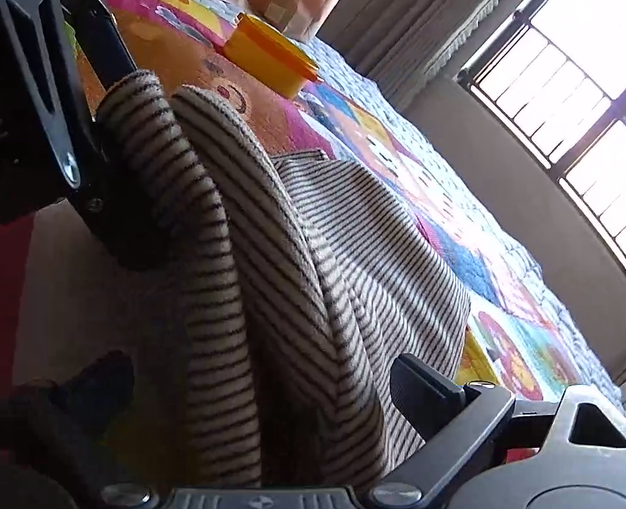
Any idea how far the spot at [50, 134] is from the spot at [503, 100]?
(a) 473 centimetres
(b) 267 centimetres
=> b
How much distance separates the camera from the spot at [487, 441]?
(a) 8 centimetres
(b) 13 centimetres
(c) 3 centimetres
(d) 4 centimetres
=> a
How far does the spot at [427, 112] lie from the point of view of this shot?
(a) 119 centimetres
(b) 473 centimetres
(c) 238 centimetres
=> c
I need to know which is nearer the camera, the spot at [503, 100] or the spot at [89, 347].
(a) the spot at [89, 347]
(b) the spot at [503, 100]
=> a
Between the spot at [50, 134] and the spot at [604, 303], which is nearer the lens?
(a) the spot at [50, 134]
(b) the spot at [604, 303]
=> a
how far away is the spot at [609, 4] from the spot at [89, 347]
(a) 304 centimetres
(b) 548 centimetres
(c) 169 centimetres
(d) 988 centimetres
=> a
